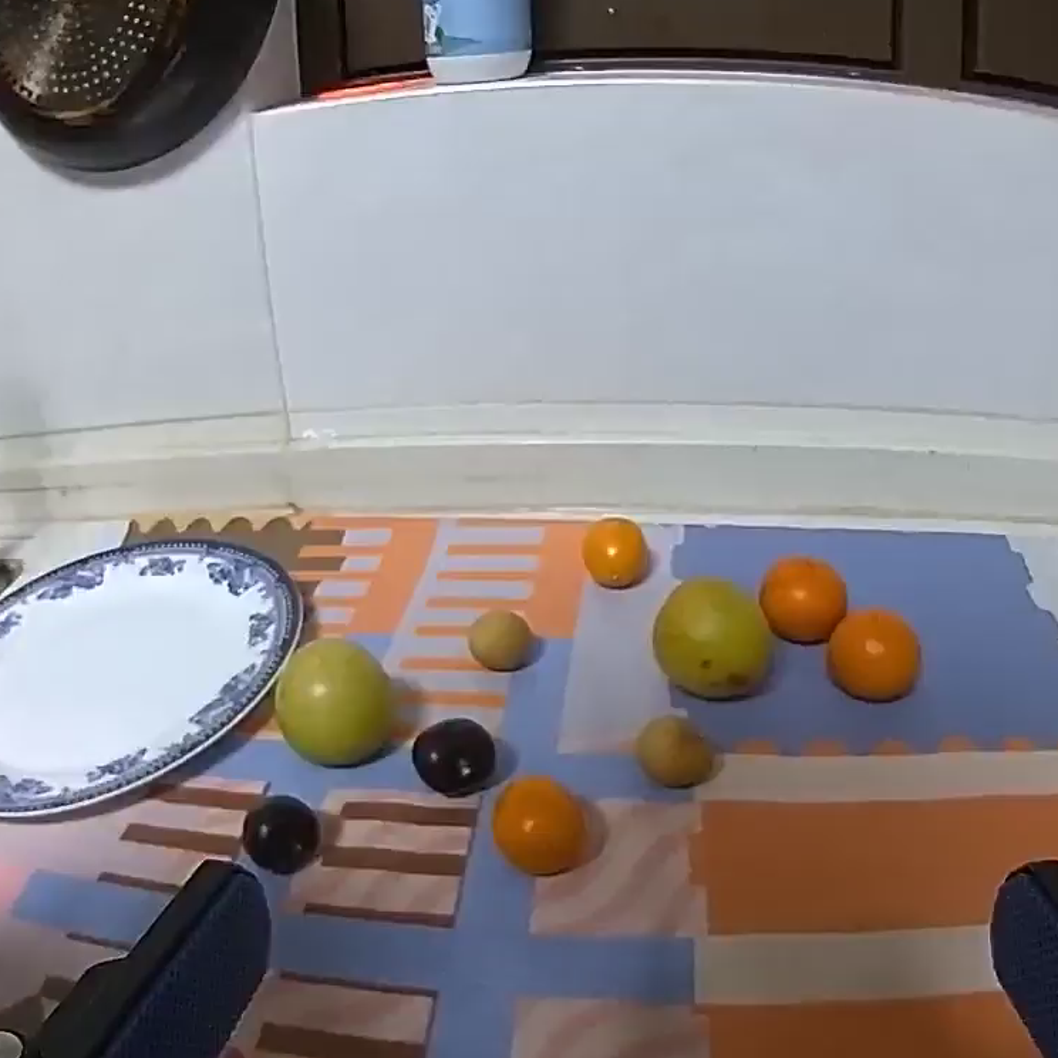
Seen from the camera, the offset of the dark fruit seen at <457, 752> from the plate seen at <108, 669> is 19.6 cm right, 2.2 cm down and 6.9 cm back.
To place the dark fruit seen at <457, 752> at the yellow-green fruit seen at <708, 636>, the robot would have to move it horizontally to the right in the image.
